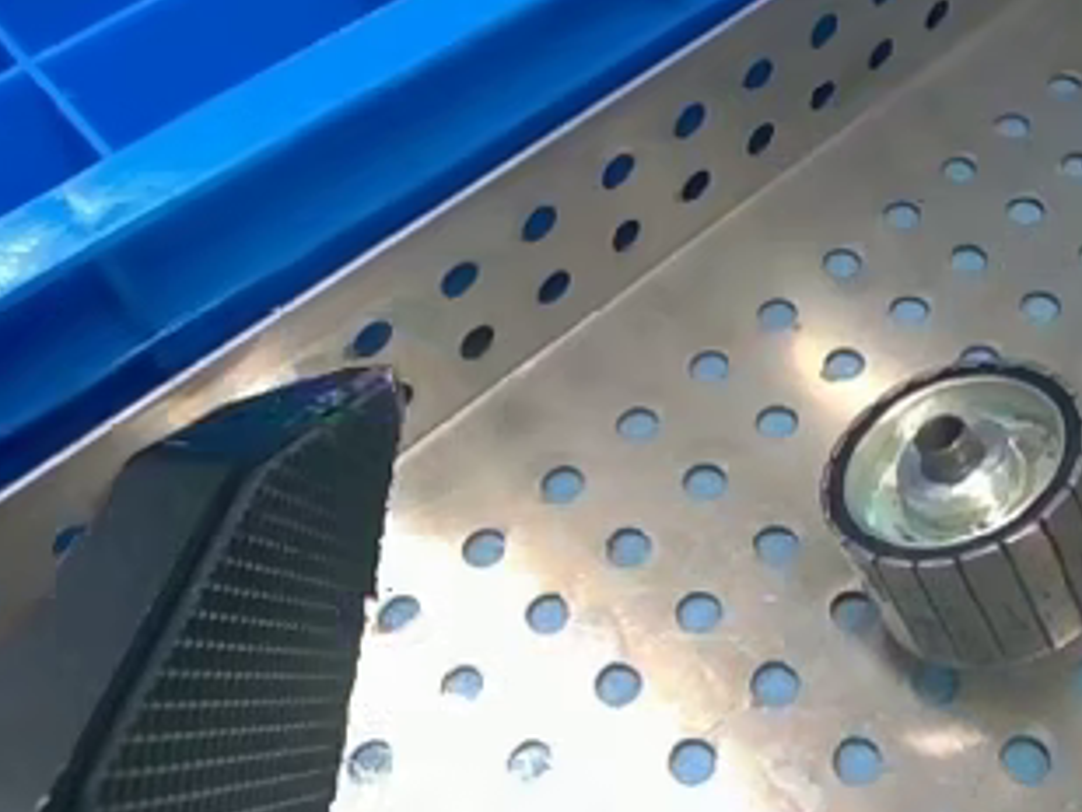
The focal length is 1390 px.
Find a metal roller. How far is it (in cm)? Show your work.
Location: (975, 502)
Opposite edges: (910, 382), (1053, 650)
Apparent size = sqrt((1053 - 910)**2 + (650 - 382)**2) = 304 px
Physical size ~ 4.1 cm
Depth = focal length * physical size / apparent size = 1390 * 4.1 / 304 = 18.7 cm
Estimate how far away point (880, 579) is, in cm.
18.0
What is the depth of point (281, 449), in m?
0.080
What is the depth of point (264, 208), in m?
0.192
